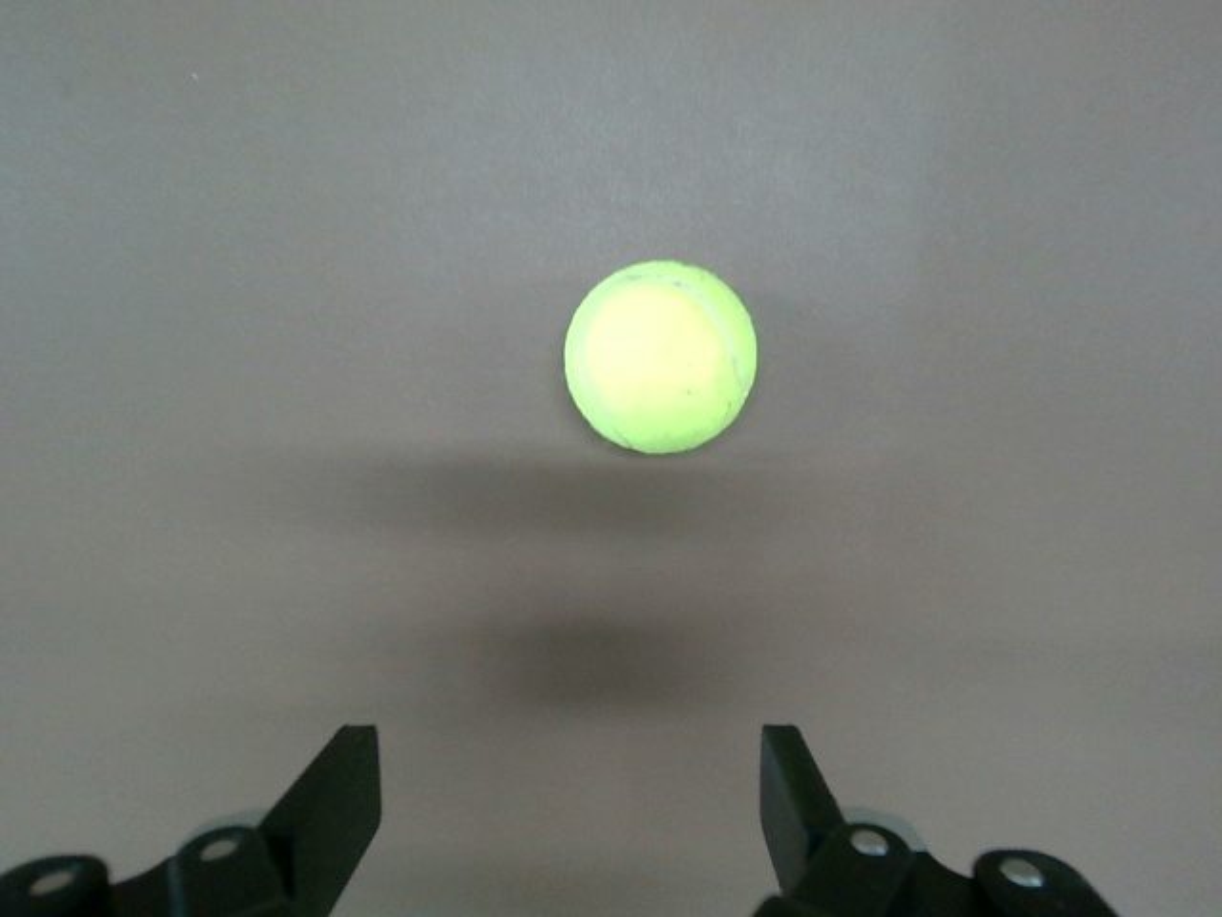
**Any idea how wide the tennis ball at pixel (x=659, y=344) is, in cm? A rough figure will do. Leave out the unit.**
6

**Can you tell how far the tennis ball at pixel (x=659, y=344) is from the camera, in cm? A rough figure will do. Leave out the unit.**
23

